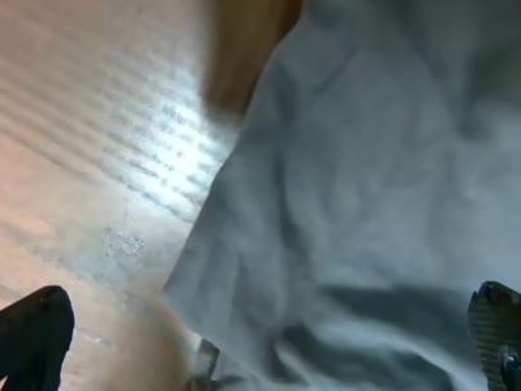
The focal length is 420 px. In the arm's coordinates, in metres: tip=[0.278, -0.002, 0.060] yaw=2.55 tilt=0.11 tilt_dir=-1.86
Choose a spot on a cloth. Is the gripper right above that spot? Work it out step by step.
Cloth: pixel (457, 157)
Where the gripper would land: (275, 181)
Error right in the image ≈ 0.067 m
Error up in the image ≈ 0.011 m
Image right, in the arm's axes = (cos(yaw), sin(yaw)) = (cos(2.55), sin(2.55)) = (-0.830, 0.558)
Image up, in the arm's axes = (-sin(yaw), cos(yaw)) = (-0.558, -0.830)
Move = error right · image right + error up · image up = 0.067 · (-0.830, 0.558) + 0.011 · (-0.558, -0.830) = (-0.062, 0.028) m
New position = tip + move = (0.278, -0.002) + (-0.062, 0.028) = (0.216, 0.026) m
Length of the move = √((-0.062)² + 0.028²) = 0.068 m
Lined up (within 0.02 m)? 0.068 ≥ 0.02, so no
